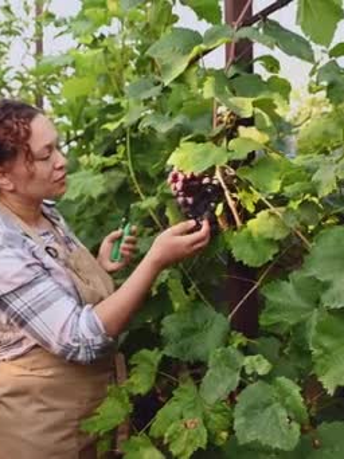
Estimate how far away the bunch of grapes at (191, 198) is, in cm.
138.9
